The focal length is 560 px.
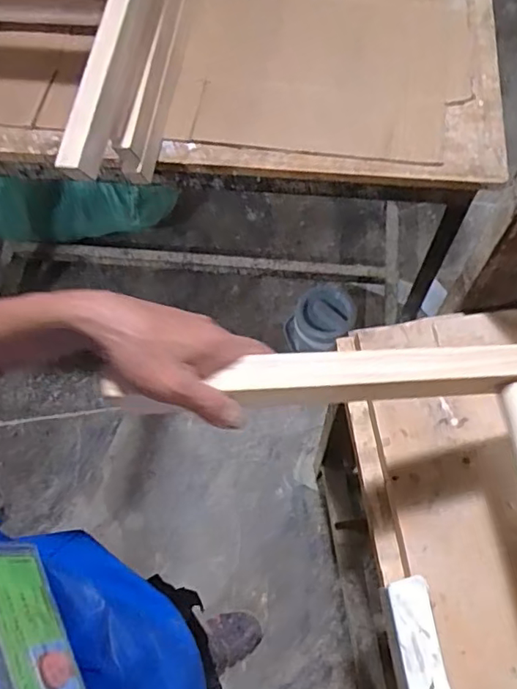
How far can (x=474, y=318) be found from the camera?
0.72 meters

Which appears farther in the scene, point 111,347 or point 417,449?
point 417,449

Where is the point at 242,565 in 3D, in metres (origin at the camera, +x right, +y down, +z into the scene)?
(-0.041, 0.555, 1.361)

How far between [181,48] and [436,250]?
619 mm

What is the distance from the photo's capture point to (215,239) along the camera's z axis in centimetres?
189.8

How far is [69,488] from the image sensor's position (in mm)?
1488

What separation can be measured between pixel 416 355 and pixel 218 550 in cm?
106.6

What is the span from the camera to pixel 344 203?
5.995ft

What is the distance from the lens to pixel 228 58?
1084 millimetres

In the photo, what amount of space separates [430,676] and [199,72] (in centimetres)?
103.8

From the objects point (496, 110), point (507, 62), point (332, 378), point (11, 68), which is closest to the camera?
point (332, 378)

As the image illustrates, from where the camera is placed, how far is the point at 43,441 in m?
1.57

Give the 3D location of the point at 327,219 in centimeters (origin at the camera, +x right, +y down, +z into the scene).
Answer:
(22.9, -41.0, 186.0)

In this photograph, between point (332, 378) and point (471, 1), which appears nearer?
point (332, 378)

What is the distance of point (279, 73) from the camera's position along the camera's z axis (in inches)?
41.74

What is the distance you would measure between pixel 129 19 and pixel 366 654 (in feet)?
4.08

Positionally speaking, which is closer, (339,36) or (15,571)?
(15,571)

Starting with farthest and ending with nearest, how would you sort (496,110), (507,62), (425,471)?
(507,62) > (496,110) > (425,471)

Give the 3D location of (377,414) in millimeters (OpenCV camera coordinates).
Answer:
(143, 84, 660)

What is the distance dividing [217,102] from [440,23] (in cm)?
43.1

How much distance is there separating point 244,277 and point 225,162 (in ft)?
2.56

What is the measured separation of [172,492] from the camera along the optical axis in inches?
58.68

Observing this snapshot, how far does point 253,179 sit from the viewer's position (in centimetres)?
97.1
